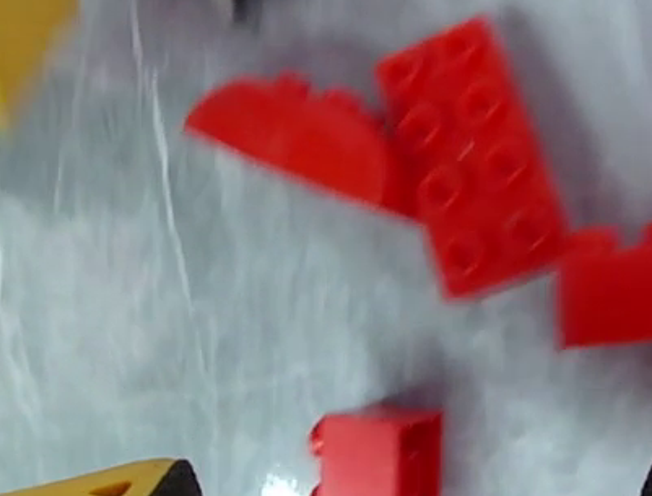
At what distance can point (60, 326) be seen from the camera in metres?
0.241

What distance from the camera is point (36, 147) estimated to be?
0.857 feet

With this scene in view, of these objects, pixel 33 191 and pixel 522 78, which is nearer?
pixel 522 78

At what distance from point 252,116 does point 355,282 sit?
0.052m

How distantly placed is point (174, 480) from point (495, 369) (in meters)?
0.100

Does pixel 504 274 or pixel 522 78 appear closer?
pixel 504 274

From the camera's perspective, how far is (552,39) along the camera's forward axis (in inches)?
6.70

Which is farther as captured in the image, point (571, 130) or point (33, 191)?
point (33, 191)

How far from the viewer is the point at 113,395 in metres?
0.225

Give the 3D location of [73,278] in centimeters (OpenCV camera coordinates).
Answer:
(-9.3, 1.3, 24.0)

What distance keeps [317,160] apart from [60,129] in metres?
0.142

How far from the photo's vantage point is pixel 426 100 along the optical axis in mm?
162

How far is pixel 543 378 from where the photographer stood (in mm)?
162

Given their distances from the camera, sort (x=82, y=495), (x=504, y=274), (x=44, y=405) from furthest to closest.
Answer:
(x=44, y=405) > (x=504, y=274) > (x=82, y=495)

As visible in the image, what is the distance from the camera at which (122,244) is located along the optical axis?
23.0 cm

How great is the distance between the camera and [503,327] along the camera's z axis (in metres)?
0.168

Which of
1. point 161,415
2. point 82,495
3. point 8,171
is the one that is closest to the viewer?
point 82,495

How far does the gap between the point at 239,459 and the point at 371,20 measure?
13.7cm

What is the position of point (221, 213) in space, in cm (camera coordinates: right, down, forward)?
(-3.2, -1.0, 21.1)

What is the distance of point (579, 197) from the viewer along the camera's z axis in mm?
163

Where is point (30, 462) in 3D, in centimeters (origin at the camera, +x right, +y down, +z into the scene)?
(-11.9, 8.8, 24.3)

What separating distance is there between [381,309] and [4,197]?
0.178 m

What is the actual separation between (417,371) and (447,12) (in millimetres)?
100
